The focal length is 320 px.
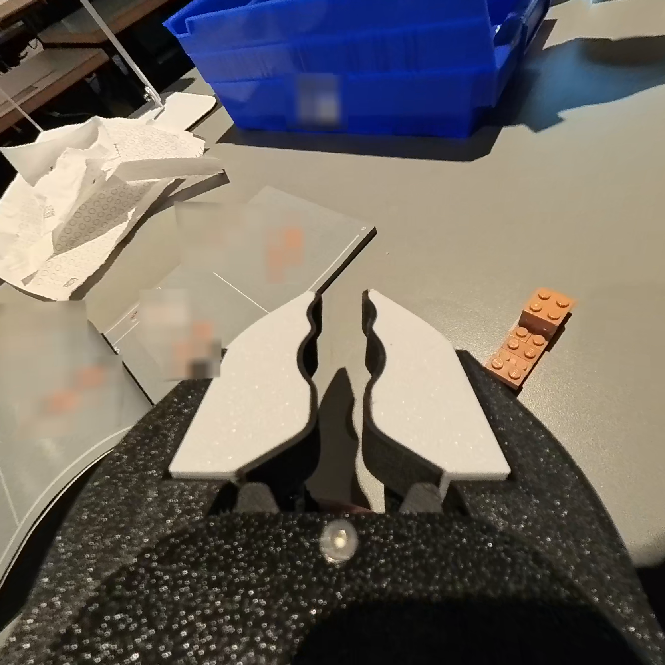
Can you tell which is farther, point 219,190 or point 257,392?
point 219,190

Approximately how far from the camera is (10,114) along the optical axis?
112.1cm

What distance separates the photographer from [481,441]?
0.223ft

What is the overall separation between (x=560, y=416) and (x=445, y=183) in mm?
173

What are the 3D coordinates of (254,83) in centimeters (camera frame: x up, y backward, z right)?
(23.3, -29.5, -7.2)

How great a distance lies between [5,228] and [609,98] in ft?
1.818

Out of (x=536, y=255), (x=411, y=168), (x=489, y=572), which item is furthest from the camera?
(x=411, y=168)

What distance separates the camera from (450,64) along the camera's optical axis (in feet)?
0.665

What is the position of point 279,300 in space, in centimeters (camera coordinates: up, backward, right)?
(2.1, -21.6, -3.5)

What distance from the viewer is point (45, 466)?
0.158m

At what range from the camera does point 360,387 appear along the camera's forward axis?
0.570 feet

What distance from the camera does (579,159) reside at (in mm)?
204

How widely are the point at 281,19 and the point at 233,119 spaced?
14.8 centimetres

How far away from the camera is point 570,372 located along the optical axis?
14.6cm

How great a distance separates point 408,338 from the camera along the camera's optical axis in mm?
98

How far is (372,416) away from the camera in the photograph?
74mm

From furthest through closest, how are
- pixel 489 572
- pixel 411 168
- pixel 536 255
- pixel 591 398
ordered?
pixel 411 168 > pixel 536 255 > pixel 591 398 > pixel 489 572

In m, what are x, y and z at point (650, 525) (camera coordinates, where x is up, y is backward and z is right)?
(-0.070, -0.115, 0.115)

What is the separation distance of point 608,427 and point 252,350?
148 mm

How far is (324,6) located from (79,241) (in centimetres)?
28.7

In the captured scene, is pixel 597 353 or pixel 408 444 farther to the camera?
pixel 597 353

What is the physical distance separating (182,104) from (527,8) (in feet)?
1.406

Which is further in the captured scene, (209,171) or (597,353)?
(209,171)
